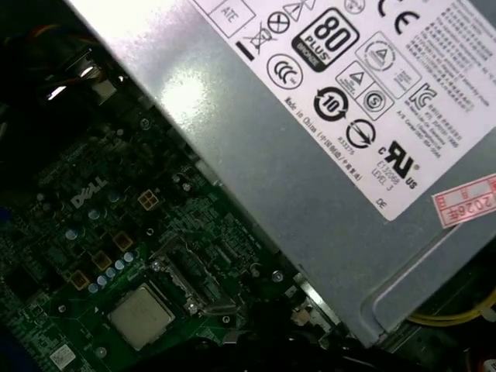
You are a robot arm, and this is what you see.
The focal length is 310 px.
If the items were numbered upward starting from the bottom of the picture, which of the pale metal square at (x=142, y=316) or the white label at (x=325, y=116) gets the larger number?
the white label
Tracing a straight line with your finger from the pale metal square at (x=142, y=316) toward the white label at (x=325, y=116), do you move left or right?
right
Suppose the picture is reflected across a vertical line. Would the pale metal square at (x=142, y=316) then sit to the left or right of the white label at (x=325, y=116)?
right
